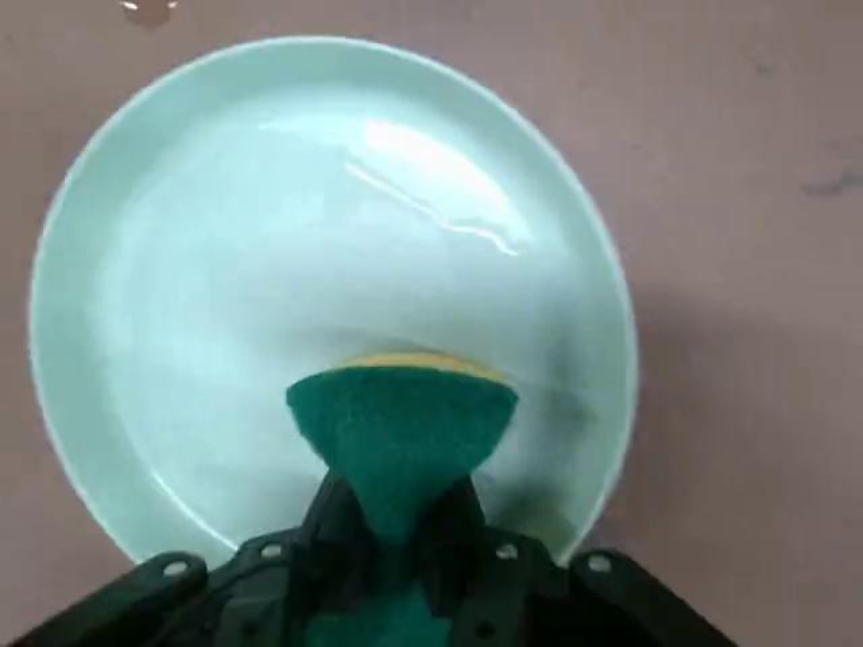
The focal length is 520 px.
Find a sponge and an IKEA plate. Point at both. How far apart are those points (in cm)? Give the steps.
Sponge: at (402, 425), depth ≈ 12.5 cm
IKEA plate: at (304, 205), depth ≈ 16.0 cm
Gap in the image plane ≈ 6.9 cm
Depth gap = 16.0 - 12.5 = 3.5 cm
Straight-line distance = sqrt(gap in the image plane^2 + depth gap^2) = sqrt(6.9^2 + 3.5^2) = 7.7 cm
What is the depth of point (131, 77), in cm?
16.5
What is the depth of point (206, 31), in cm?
15.9
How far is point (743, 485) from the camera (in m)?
0.156
